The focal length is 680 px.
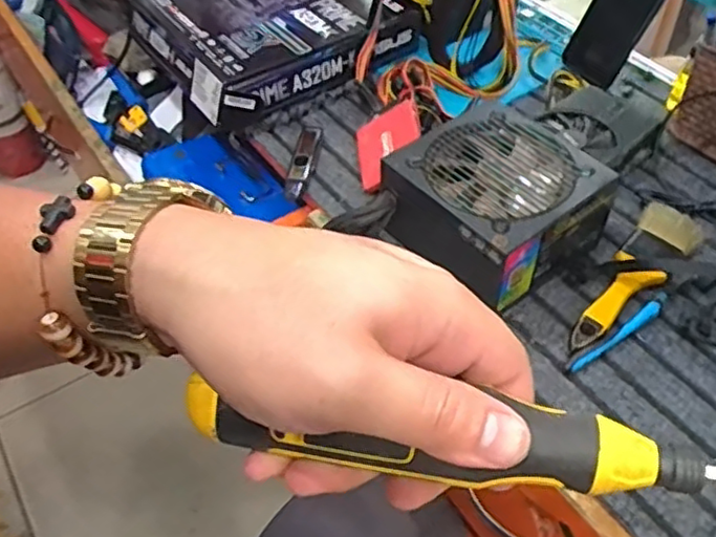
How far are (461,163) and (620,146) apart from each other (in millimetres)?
180

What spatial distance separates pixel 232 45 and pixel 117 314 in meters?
0.65

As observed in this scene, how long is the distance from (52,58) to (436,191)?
32.76 inches

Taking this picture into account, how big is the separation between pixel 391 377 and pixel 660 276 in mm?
467

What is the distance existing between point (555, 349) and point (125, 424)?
1.09 m

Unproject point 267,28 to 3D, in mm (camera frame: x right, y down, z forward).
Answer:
(-109, -289, 825)

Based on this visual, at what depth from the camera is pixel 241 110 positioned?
76.6 centimetres

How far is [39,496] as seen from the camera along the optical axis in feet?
4.37

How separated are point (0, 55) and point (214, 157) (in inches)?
42.20

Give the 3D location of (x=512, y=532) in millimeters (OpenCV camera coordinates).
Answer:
(130, 222, 576)

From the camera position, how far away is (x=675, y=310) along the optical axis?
0.60m

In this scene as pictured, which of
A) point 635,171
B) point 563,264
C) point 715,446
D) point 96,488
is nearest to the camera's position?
point 715,446

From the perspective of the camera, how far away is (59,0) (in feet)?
3.82

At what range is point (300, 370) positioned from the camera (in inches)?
7.78

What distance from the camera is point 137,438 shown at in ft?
4.55

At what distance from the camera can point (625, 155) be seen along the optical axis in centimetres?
69.4

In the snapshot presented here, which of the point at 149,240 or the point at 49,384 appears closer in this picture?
the point at 149,240

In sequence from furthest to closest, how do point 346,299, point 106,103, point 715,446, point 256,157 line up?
point 106,103 > point 256,157 > point 715,446 > point 346,299

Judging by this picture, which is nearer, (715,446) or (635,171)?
(715,446)

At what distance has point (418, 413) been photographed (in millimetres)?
206

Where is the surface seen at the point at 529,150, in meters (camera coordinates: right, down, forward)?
(0.158, -0.109, 0.630)

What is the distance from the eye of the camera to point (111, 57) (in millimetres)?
1096

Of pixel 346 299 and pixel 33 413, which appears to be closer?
pixel 346 299
